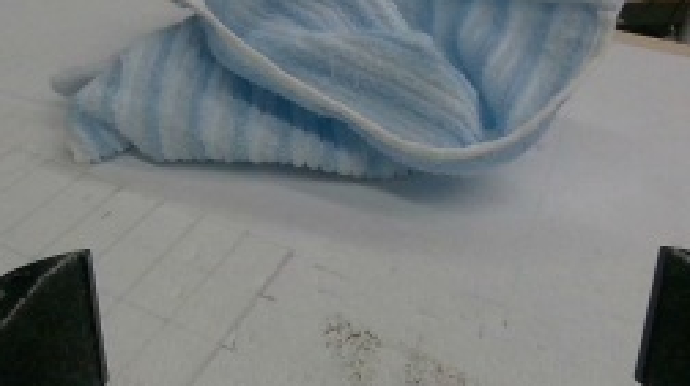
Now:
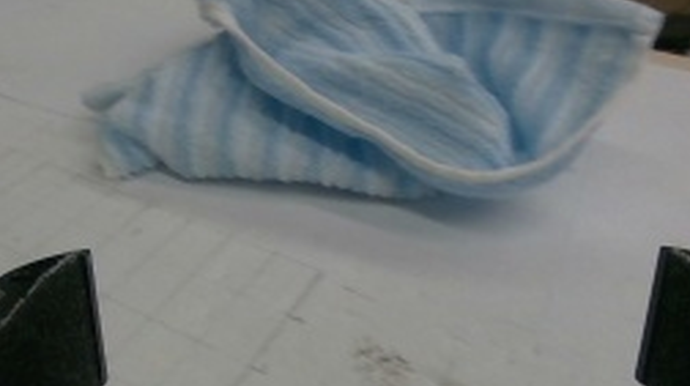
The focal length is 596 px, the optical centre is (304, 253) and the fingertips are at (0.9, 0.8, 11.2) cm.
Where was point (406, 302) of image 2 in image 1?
[376, 279]
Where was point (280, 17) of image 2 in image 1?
out of view
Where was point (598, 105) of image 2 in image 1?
[565, 81]
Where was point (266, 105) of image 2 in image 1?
[236, 86]
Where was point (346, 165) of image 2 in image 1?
[316, 145]
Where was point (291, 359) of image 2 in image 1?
[261, 337]
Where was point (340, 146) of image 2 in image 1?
[311, 126]
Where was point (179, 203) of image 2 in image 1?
[149, 186]
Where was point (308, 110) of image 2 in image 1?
[278, 90]
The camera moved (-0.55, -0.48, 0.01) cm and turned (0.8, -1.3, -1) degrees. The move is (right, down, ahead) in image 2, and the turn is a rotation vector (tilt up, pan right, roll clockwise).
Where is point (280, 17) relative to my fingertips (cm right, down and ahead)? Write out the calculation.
Match in image 1: out of view, so can't triangulate
Depth by eye ≈ 23.5 cm
Right of the camera = (x − centre x) × depth / focal length = (280 − 304) × 23.5 / 596 = -0.9 cm
Down from the camera = (y − centre y) × depth / focal length = (17 − 253) × 23.5 / 596 = -9.3 cm
From the fingertips = (right, down, depth) − fingertips = (-0.9, -9.3, 23.5) − (0.9, 0.8, 11.2) = (-1.8, -10.1, 12.3) cm
Between the fingers? no
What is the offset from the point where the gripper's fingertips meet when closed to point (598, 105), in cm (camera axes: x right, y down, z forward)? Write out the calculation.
Match in image 1: (565, 81)
Lens distortion: small
Without the rotation = (565, 81) rotated by (-0.8, 1.3, 1) degrees = (583, 93)
Disparity in x = 583 − 598 = -15 px
Pixels from centre = 583 − 304 = 279 px
Depth = (focal length × move right − pixels from centre × move ahead) / disparity = (596 × (-0.55) − 279 × 0.01) / (-15) = (-327.8 − 2.79) / (-15) = -330.59 / (-15) = 22.0 cm
Right of the camera = (x − centre x) × depth / focal length = (598 − 304) × 22.0 / 596 = 10.9 cm
Down from the camera = (y − centre y) × depth / focal length = (105 − 253) × 22.0 / 596 = -5.5 cm
From the fingertips = (right, down, depth) − fingertips = (10.9, -5.5, 22.0) − (0.9, 0.8, 11.2) = (10.0, -6.3, 10.8) cm
Between the fingers? no
